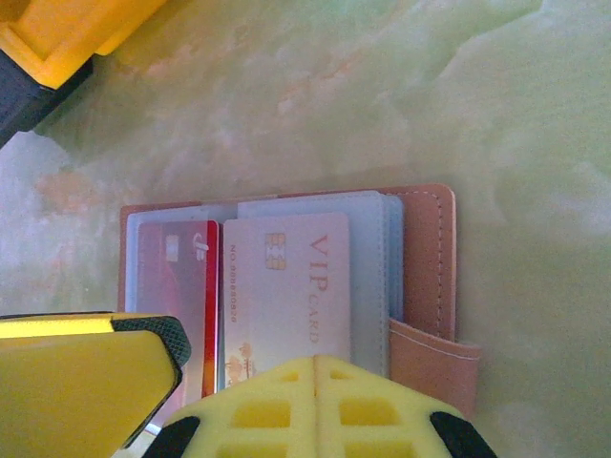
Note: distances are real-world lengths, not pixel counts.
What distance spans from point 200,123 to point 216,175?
0.087 feet

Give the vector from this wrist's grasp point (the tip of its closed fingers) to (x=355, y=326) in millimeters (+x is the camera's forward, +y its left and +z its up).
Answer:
(5, -11, 11)

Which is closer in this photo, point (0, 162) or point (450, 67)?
point (450, 67)

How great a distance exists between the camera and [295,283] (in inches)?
4.38

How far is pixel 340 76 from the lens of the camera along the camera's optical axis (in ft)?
0.399

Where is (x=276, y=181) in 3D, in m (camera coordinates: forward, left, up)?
(0.136, 0.012, 0.017)

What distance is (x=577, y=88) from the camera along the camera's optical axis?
85 millimetres

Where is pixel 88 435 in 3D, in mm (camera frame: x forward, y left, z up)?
(73, 44, -41)

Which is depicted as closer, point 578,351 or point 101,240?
point 578,351

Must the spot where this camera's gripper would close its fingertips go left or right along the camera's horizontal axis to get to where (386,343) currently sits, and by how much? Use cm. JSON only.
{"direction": "right", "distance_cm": 1.8}

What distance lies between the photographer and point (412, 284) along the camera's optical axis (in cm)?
10.0

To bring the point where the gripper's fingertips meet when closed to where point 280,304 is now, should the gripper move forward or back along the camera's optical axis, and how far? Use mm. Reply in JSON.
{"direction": "forward", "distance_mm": 22}

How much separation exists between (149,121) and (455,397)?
0.178 metres

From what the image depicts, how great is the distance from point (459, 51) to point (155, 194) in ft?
0.472

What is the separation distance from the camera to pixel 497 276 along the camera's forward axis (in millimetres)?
93

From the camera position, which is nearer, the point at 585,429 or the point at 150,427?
the point at 585,429

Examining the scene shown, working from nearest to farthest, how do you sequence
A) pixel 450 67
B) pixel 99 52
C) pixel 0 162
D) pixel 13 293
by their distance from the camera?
1. pixel 450 67
2. pixel 99 52
3. pixel 13 293
4. pixel 0 162

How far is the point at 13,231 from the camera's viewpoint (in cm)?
29.1

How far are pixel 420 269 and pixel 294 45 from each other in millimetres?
91

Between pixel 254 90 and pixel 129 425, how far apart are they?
117 mm

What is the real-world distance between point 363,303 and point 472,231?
0.112 ft

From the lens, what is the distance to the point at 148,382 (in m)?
0.092

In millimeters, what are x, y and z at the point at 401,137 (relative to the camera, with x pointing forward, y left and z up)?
(109, -27, 27)

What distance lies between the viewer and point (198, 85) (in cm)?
16.4

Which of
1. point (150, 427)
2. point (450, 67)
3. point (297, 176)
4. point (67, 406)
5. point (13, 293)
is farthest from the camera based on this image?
point (13, 293)

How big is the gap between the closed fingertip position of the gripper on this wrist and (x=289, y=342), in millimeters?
21

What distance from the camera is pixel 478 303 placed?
3.74 inches
